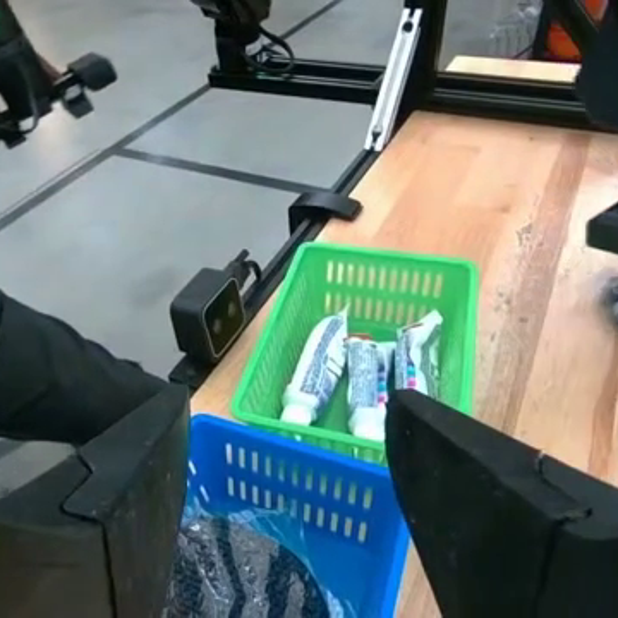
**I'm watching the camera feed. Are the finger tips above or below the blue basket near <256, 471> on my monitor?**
Above

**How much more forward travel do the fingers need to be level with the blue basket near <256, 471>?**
Around 5.2 inches

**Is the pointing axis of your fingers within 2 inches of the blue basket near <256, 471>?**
No

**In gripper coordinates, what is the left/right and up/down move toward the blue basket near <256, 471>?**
0.1 inches right and 4.5 inches down

